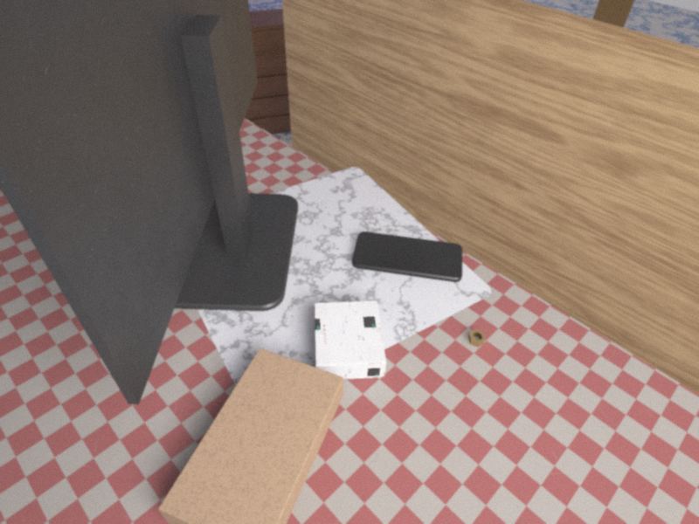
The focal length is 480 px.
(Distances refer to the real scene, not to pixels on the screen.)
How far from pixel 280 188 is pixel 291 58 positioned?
0.63 meters

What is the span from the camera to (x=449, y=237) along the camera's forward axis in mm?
1121

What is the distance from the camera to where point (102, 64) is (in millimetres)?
296

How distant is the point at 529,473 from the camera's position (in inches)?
17.06

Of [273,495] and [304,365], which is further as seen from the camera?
[304,365]

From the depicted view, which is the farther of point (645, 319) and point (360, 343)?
point (645, 319)

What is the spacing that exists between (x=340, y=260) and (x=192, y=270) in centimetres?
18.5

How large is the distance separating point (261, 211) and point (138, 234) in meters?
0.33

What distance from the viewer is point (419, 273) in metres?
0.60

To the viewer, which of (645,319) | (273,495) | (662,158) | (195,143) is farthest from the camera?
(645,319)

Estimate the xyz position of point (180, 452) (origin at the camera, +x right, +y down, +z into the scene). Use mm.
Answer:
(-155, 175, 439)

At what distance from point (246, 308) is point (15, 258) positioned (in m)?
0.32

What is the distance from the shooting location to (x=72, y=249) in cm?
27.0

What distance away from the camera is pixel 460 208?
1051 millimetres

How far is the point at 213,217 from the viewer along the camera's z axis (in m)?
0.67

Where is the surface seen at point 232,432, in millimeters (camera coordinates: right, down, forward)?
(-102, 150, 419)

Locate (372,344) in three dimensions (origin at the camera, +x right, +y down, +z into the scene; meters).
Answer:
(0.024, 0.086, 0.497)

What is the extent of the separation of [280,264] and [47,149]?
36.9 cm

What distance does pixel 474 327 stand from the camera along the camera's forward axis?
551mm

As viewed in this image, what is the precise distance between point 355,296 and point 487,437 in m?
0.22

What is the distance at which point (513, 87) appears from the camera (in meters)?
0.82

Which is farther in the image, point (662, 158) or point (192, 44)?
point (662, 158)

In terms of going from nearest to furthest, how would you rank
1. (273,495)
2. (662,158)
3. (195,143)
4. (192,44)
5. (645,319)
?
(273,495) → (192,44) → (195,143) → (662,158) → (645,319)
